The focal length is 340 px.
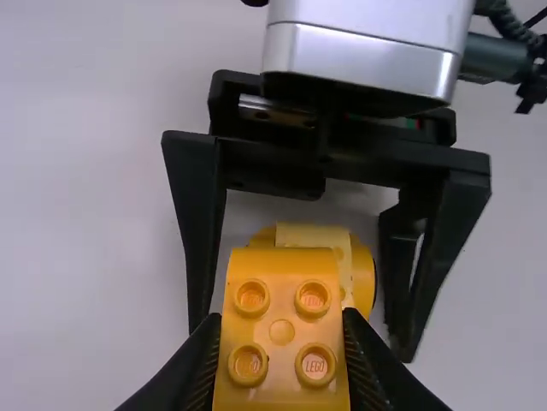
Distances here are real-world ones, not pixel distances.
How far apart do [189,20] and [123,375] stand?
11.17 inches

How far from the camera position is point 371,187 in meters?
0.206

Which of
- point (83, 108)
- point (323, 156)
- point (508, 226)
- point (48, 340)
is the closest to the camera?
point (323, 156)

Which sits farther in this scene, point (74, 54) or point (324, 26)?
point (74, 54)

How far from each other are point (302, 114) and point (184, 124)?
13.1 centimetres

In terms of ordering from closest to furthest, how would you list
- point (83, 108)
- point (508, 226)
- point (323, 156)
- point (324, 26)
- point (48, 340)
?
point (324, 26)
point (323, 156)
point (48, 340)
point (508, 226)
point (83, 108)

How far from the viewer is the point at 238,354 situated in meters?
0.083

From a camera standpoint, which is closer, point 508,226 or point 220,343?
point 220,343

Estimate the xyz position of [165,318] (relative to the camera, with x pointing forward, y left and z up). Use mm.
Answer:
(157, 55, -52)

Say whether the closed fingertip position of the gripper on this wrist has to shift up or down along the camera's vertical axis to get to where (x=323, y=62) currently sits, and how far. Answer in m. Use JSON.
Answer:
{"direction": "up", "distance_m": 0.067}

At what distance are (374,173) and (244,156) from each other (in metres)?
0.054

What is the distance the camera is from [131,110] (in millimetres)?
230

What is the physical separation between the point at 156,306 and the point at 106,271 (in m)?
0.034

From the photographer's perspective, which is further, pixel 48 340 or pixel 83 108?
pixel 83 108

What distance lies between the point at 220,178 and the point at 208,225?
0.061ft

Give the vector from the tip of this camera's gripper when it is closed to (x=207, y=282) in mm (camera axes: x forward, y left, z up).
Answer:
(37, 29, 6)

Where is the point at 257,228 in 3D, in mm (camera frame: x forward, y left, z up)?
(186, 13, -11)

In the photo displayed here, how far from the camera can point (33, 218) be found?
0.592ft

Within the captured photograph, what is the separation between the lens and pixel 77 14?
0.290m

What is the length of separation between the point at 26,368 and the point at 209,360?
0.400 feet

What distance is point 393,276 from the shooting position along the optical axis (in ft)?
0.529

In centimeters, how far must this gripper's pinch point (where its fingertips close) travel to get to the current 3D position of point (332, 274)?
2.1

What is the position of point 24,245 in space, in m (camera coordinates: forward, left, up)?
(0.172, 0.133, -0.019)

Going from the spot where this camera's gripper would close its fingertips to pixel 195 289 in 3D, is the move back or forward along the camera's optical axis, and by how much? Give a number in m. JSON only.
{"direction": "forward", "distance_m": 0.037}

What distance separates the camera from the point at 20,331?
150 millimetres

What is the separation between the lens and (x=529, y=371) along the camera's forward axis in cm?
15.4

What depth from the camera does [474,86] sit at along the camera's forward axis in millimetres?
271
